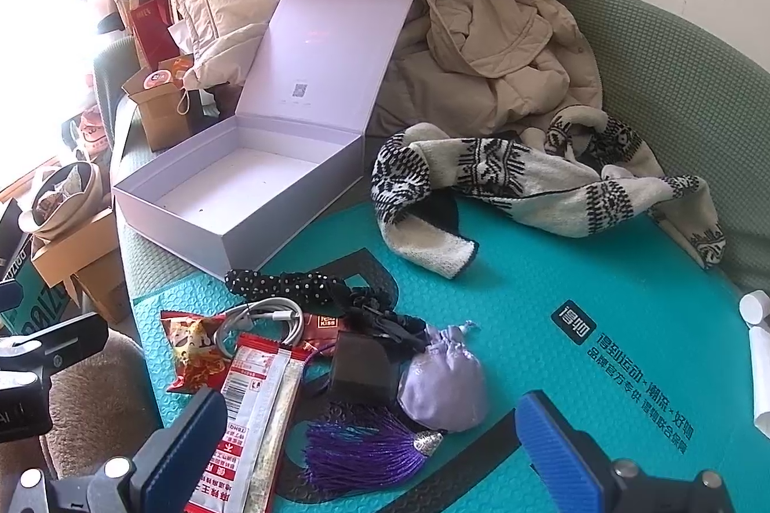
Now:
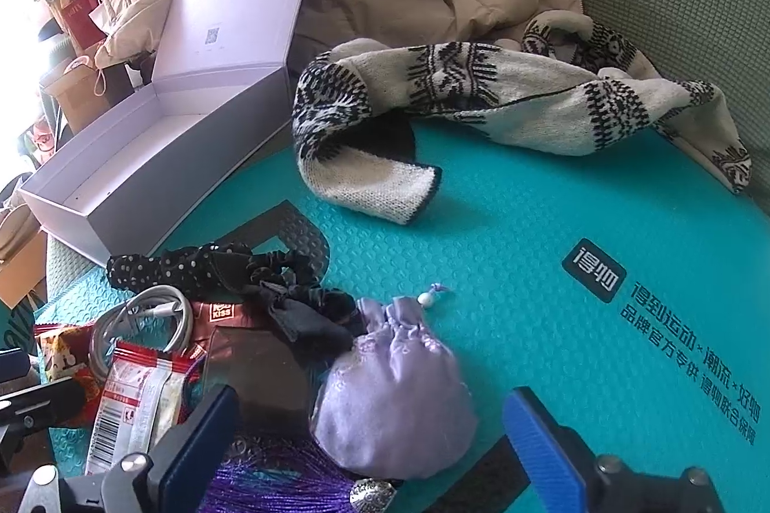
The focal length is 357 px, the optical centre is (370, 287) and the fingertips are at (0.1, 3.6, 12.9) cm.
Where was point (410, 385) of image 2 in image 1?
[457, 375]
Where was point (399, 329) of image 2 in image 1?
[450, 344]
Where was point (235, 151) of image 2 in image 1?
[322, 200]
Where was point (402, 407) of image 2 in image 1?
[453, 386]
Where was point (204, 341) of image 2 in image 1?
[313, 340]
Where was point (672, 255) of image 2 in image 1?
[634, 316]
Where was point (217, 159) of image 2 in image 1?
[310, 206]
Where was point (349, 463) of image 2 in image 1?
[419, 416]
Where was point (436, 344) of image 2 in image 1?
[471, 355]
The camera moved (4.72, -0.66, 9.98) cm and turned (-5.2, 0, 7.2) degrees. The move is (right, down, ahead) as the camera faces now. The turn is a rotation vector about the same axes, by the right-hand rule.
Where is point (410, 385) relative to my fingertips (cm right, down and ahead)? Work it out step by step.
Match in image 1: (457, 375)
Lens distortion: small
Corrected for the turn = (457, 375) rotated by (5.2, 0, -7.2) degrees = (464, 330)
Disparity in y = 330 - 385 = -55 px
Pixels from centre = 330 - 287 = 43 px
Depth = (focal length * move down - pixels from centre * move ahead) / disparity = (357 * (-0.66) - 43 * 9.98) / (-55) = (-235.62 - 429.14) / (-55) = -664.76 / (-55) = 12.1 cm
Right of the camera = (x - centre x) * depth / focal length = (410 - 370) * 12.1 / 357 = 1.4 cm
Down from the camera = (y - centre y) * depth / focal length = (385 - 287) * 12.1 / 357 = 3.3 cm
Offset = (right, down, depth) - fingertips = (1.4, 3.3, 12.1) - (0.1, 3.6, 12.9) = (1.3, -0.3, -0.8) cm
Between the fingers? yes
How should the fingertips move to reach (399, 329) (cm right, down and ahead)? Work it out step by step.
Match in image 1: (450, 344)
Lens distortion: small
Corrected for the turn = (450, 344) rotated by (5.2, 0, -7.2) degrees = (454, 301)
Disparity in x = 454 - 399 = 55 px
Pixels from centre = 454 - 370 = 84 px
Depth = (focal length * move right - pixels from centre * move ahead) / disparity = (357 * 4.72 - 84 * 9.98) / 55 = (1685.04 - 838.32) / 55 = 846.72 / 55 = 15.4 cm
Right of the camera = (x - centre x) * depth / focal length = (399 - 370) * 15.4 / 357 = 1.3 cm
Down from the camera = (y - centre y) * depth / focal length = (329 - 287) * 15.4 / 357 = 1.8 cm
Offset = (right, down, depth) - fingertips = (1.3, 1.8, 15.4) - (0.1, 3.6, 12.9) = (1.2, -1.8, 2.5) cm
Between the fingers? no
